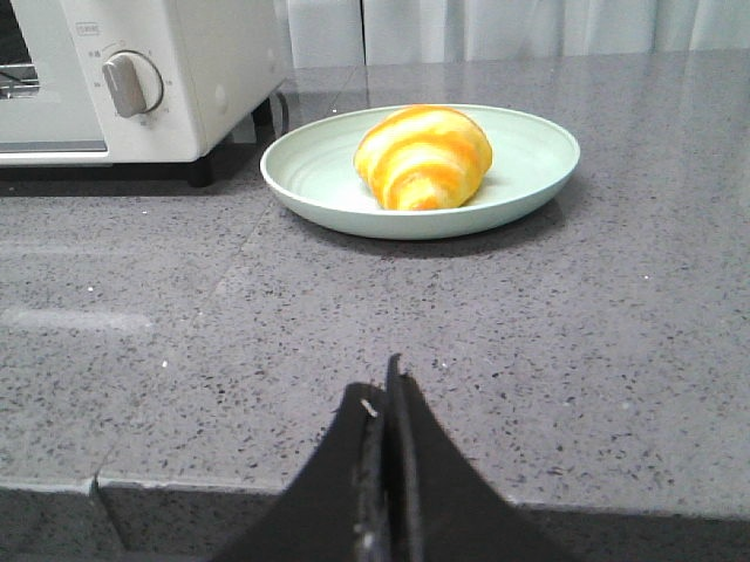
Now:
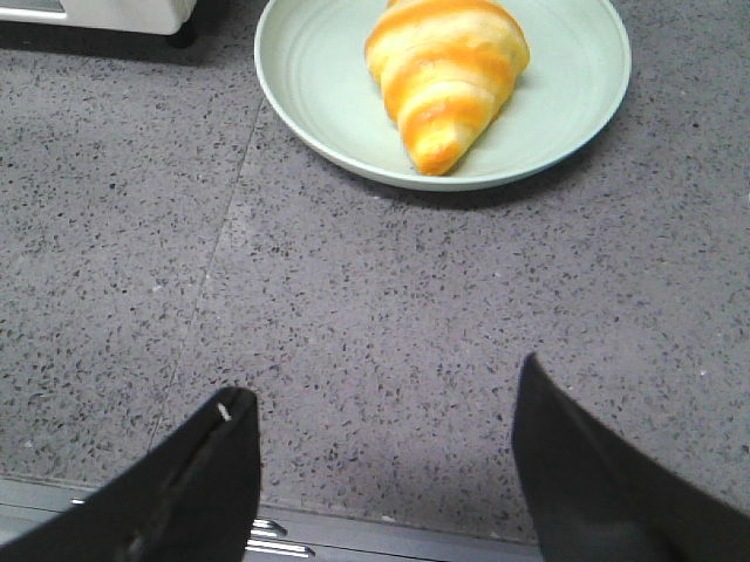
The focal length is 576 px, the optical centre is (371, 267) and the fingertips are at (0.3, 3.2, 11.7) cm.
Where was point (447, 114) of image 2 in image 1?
[424, 176]
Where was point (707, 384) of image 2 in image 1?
[722, 357]
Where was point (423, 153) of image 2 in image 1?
[406, 207]
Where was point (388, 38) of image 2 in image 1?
[372, 139]
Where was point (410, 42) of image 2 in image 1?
[389, 136]
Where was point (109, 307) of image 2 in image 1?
[99, 340]
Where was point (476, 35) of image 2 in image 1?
[443, 126]
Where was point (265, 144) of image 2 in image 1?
[266, 232]
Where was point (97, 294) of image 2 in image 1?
[89, 332]
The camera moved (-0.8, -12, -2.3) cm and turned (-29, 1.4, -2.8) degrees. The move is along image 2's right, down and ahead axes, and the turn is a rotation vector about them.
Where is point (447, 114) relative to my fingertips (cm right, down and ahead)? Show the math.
Same point in image 1: (424, 176)
Lens distortion: small
Without the rotation = (424, 176) rotated by (29, -1.4, 2.8) degrees = (435, -178)
Disparity in y = -178 - 114 = -292 px
Pixels from centre = -178 - 267 = -445 px
Depth = (focal length · move down - pixels from centre · move ahead) / disparity = (576 · (-12) - (-445) · (-2.3)) / (-292) = (-6912 - 1023.5) / (-292) = -7935.5 / (-292) = 27.2 cm
Right of the camera = (x - centre x) · depth / focal length = (447 - 371) · 27.2 / 576 = 3.6 cm
Down from the camera = (y - centre y) · depth / focal length = (114 - 267) · 27.2 / 576 = -7.2 cm
Offset = (right, down, depth) - fingertips = (3.6, -7.2, 27.2) - (0.3, 3.2, 11.7) = (3.3, -10.4, 15.5) cm
Is that point where the fingertips would close? no
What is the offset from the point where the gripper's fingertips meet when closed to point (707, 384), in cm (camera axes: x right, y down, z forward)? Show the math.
Same point in image 1: (722, 357)
Lens distortion: small
Without the rotation = (722, 357) rotated by (29, -1.4, 2.8) degrees = (720, 75)
Disparity in y = 75 - 384 = -309 px
Pixels from centre = 75 - 267 = -192 px
Depth = (focal length · move down - pixels from centre · move ahead) / disparity = (576 · (-12) - (-192) · (-2.3)) / (-309) = (-6912 - 441.6) / (-309) = -7353.6 / (-309) = 23.8 cm
Right of the camera ≈ 13.7 cm
Down from the camera ≈ 4.8 cm
Offset = (right, down, depth) - fingertips = (13.7, 4.8, 23.8) - (0.3, 3.2, 11.7) = (13.4, 1.6, 12.1) cm
Is that point where the fingertips would close? no
